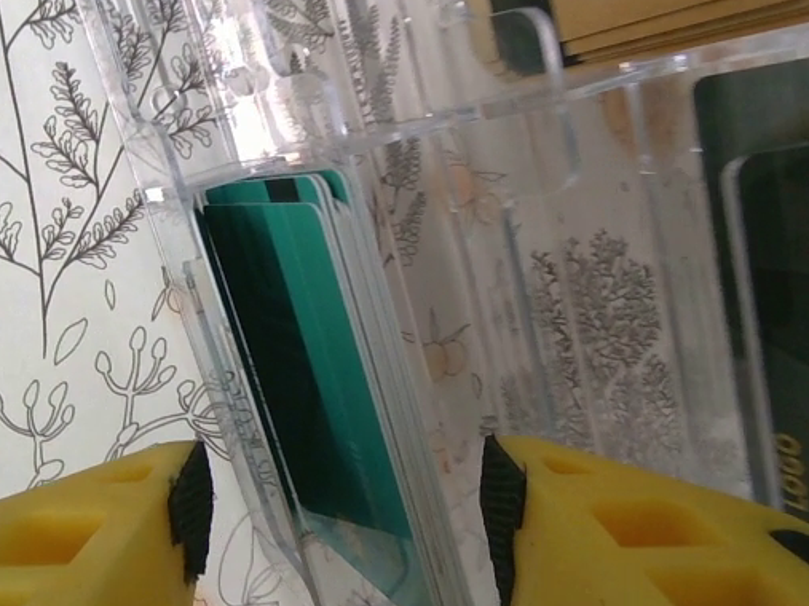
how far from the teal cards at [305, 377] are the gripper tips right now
About 1.3 inches
